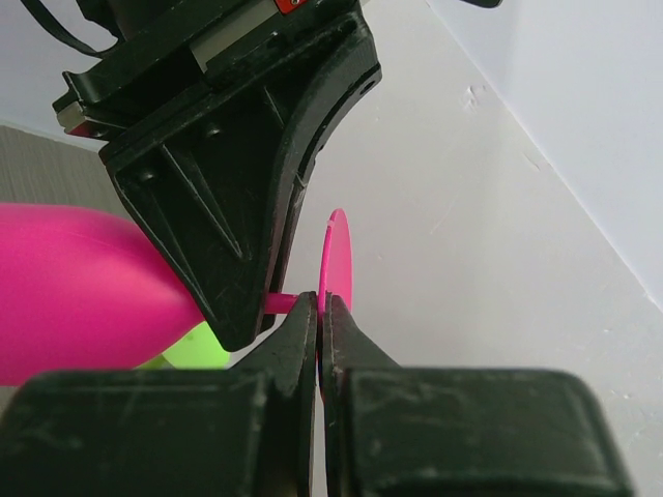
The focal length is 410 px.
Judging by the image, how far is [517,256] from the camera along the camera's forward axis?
506 mm

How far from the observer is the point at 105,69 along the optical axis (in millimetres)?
121

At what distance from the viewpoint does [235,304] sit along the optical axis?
0.154 meters

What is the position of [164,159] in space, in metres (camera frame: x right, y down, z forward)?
(-0.055, -0.032, 0.138)

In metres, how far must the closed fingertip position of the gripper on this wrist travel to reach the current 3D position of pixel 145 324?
0.068

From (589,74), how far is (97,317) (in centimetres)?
57.7

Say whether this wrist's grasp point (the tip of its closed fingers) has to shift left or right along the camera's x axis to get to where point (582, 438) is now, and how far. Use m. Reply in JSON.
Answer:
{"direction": "right", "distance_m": 0.022}

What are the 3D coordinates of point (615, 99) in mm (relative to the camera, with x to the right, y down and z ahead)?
(339, -179, 471)

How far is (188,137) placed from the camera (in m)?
0.135

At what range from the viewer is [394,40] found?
60.5 cm

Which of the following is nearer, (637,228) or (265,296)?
(265,296)

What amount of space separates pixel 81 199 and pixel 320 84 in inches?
26.14

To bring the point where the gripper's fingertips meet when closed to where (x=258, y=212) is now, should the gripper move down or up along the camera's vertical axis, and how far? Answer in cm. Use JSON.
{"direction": "up", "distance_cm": 3.2}

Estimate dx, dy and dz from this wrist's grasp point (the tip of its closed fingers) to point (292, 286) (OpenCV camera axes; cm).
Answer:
(-5.1, 3.6, 50.8)

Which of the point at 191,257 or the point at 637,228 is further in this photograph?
the point at 637,228

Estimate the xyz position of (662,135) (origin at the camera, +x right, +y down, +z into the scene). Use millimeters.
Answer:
(374, -131, 448)

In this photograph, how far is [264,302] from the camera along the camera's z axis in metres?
0.156

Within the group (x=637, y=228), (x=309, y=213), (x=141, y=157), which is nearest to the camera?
(x=141, y=157)

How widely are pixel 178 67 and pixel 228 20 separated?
22 mm

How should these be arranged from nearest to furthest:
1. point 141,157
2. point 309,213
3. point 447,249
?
1. point 141,157
2. point 447,249
3. point 309,213

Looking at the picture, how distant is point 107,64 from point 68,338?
0.313 ft

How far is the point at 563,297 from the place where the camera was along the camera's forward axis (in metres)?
0.479

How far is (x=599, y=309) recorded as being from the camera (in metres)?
0.461

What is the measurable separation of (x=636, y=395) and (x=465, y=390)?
0.539m

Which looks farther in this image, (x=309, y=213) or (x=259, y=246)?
(x=309, y=213)

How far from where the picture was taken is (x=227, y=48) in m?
0.118

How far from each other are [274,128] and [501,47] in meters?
0.525
